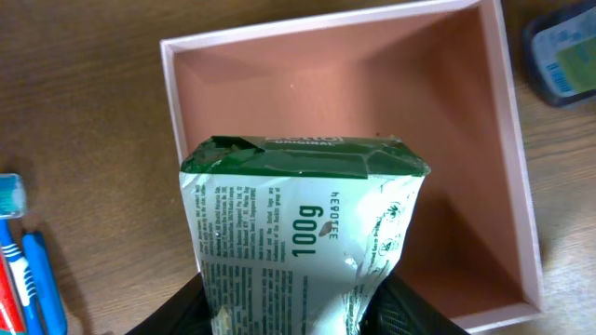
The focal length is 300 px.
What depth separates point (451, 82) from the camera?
0.735 ft

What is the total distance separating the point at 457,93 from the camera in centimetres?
21.9

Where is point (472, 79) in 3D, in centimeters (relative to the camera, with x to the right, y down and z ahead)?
(11.4, -5.8, 19.7)

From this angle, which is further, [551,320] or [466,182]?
[551,320]

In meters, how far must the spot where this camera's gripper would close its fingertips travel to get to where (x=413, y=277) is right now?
0.19

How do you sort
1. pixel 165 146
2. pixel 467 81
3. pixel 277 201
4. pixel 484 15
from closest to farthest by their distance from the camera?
1. pixel 277 201
2. pixel 484 15
3. pixel 467 81
4. pixel 165 146

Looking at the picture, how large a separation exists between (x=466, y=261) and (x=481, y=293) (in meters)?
0.05

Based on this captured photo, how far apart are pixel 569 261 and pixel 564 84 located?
0.518ft

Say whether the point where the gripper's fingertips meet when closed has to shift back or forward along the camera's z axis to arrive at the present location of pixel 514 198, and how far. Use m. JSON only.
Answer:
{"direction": "forward", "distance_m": 0.086}

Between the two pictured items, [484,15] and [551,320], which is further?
[551,320]

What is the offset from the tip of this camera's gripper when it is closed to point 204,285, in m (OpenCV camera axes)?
(-0.021, -0.007, -0.026)

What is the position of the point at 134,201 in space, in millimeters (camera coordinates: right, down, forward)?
(-139, 28, 254)

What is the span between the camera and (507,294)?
0.628 ft

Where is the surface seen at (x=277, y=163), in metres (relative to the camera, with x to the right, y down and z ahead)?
(-0.005, -0.001, 0.065)

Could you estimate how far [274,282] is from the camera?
0.224 ft

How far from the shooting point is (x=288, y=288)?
0.226ft

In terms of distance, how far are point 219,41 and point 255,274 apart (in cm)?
14.4

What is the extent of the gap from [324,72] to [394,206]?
0.21 meters

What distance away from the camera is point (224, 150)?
0.07m

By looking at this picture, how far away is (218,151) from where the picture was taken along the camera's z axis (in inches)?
2.67

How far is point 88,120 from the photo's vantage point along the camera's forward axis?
0.25 metres

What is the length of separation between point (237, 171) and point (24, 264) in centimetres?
28.7

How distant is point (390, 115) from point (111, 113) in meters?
0.24

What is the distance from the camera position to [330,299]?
7.0cm

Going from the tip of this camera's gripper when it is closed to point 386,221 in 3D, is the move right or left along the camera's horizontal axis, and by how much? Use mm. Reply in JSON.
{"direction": "right", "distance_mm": 20}

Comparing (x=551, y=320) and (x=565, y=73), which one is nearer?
(x=565, y=73)

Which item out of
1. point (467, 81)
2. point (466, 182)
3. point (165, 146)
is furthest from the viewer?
point (165, 146)
